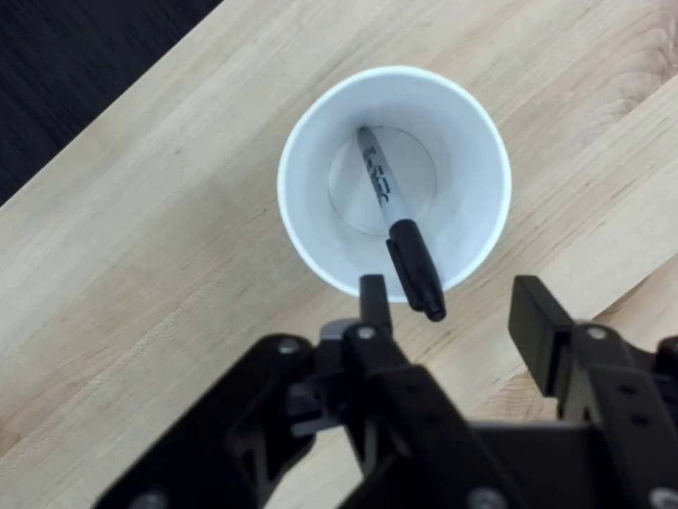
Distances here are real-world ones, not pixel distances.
| the spot at column 20, row 350 to the spot at column 74, row 172 dist | 11.6 cm |
| black pen pixel | column 417, row 264 |
| excess range of the spot at column 164, row 32 relative to the spot at column 411, row 416 | 104.7 cm |
